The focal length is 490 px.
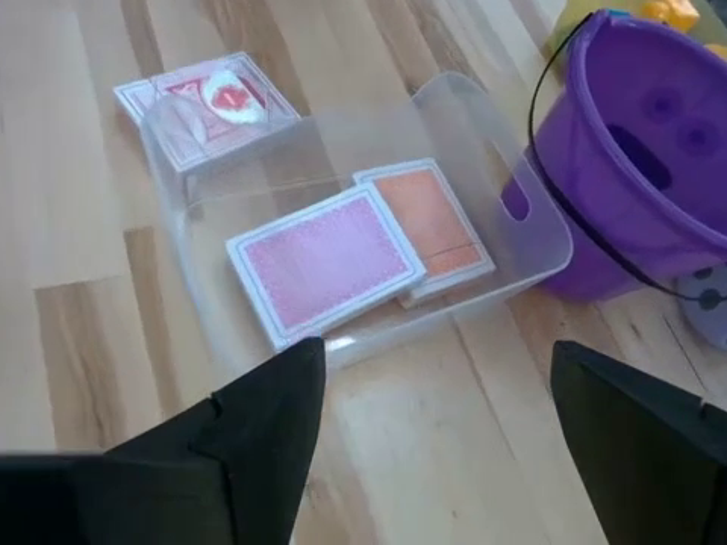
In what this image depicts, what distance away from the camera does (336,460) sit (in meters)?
0.257

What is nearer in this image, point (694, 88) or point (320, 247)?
point (320, 247)

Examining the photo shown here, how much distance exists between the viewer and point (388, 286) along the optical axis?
0.268 m

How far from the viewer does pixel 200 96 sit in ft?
1.014

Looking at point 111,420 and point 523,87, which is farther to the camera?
point 523,87

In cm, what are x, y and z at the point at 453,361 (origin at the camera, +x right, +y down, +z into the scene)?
(5.6, 5.5, 30.3)

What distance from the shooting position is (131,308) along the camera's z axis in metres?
0.261

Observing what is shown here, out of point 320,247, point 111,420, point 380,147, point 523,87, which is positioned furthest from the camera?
point 523,87

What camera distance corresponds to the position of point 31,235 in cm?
26.2

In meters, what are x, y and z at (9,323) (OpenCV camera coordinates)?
(-0.167, 0.024, 0.242)

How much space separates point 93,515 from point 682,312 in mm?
440

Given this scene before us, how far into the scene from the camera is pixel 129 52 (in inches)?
13.06

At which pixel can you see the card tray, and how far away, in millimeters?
[265, 185], 318 millimeters

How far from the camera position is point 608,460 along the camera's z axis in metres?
0.081

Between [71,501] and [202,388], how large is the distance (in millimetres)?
228

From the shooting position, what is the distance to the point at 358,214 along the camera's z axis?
281mm

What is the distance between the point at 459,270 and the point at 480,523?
145mm

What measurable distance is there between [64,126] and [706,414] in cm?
33.5
